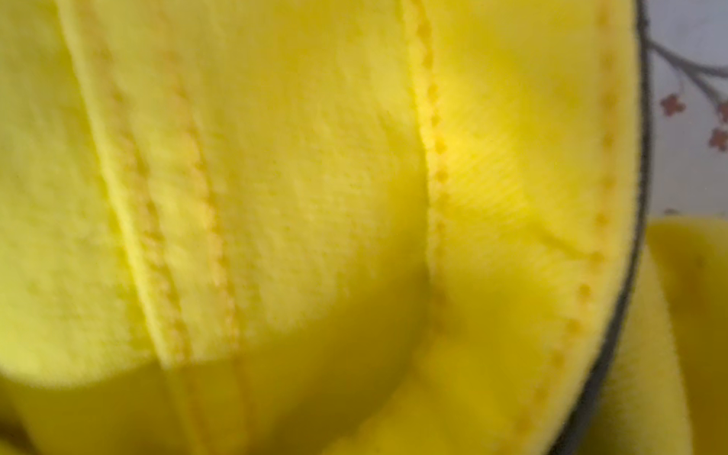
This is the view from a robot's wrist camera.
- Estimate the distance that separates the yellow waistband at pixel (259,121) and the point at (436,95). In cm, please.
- 2.3 centimetres
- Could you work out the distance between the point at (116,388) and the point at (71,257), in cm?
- 1.7 centimetres
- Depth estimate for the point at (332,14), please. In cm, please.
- 6.4 centimetres
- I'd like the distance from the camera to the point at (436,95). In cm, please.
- 6.6 centimetres
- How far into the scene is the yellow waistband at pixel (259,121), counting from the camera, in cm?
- 6.3 centimetres
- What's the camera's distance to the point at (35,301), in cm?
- 6.2 centimetres
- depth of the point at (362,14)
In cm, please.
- 6.5 centimetres
